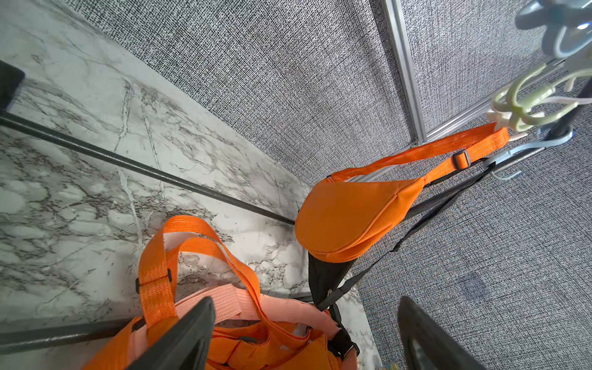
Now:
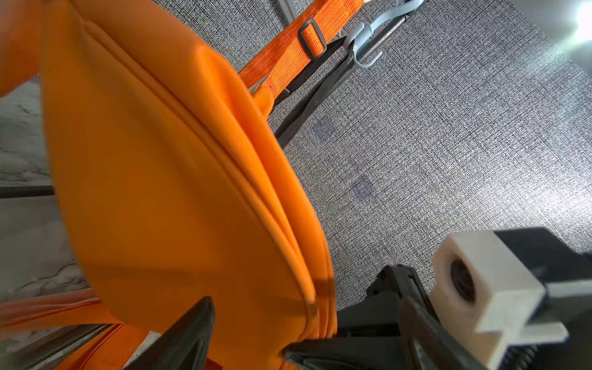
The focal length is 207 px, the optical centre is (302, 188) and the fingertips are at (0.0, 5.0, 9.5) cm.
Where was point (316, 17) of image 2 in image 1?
[468, 149]
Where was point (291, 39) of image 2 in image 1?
[446, 157]
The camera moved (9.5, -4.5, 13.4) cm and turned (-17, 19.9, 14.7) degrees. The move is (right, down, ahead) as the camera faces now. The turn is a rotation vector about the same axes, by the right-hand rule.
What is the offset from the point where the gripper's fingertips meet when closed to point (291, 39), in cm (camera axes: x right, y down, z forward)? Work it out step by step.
Same point in image 1: (446, 157)
Lens distortion: small
With the camera's turn undone = (446, 157) rotated by (17, -19.9, -14.7) degrees = (348, 73)
Parallax in x = 348 - 291 = 57 px
Pixels from centre = 348 - 302 = 46 px
Depth = (focal length · move right - pixels from centre · move ahead) / parallax = (207 · 9.5 - 46 · 13.4) / 57 = (1966.5 - 616.4) / 57 = 1350.1 / 57 = 23.7 cm
Right of the camera ≈ -1.2 cm
Down from the camera ≈ -16.0 cm
Offset = (right, down, depth) - fingertips = (-1.2, -16.0, 23.7) - (0.0, 5.0, 9.5) = (-1.2, -21.0, 14.2) cm
Between the fingers? no
